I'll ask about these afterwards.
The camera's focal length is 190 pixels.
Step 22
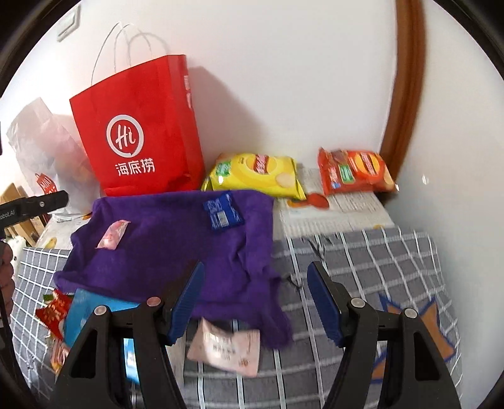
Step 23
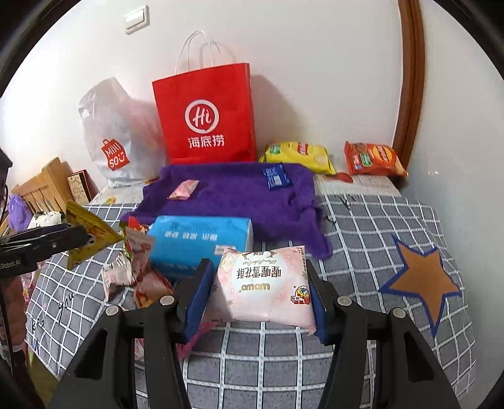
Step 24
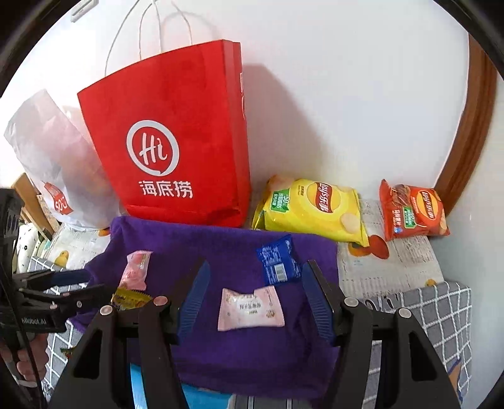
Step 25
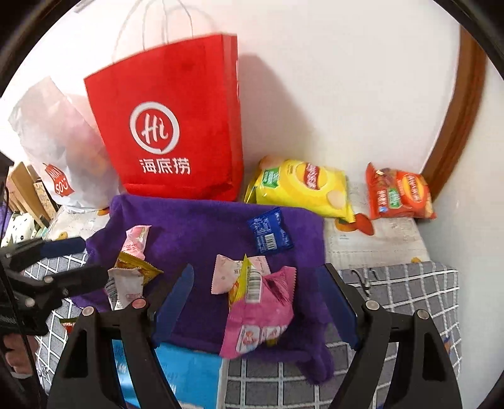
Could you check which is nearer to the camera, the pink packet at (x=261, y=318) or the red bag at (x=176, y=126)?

The pink packet.

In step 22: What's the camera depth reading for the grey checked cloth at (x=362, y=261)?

0.252 metres.

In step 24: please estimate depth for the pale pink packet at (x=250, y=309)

0.206 metres.

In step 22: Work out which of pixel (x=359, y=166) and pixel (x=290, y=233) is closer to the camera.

Pixel (x=290, y=233).

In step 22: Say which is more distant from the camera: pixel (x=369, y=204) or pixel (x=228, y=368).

Pixel (x=369, y=204).

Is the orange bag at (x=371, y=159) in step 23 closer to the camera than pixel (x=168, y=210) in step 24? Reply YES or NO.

NO.

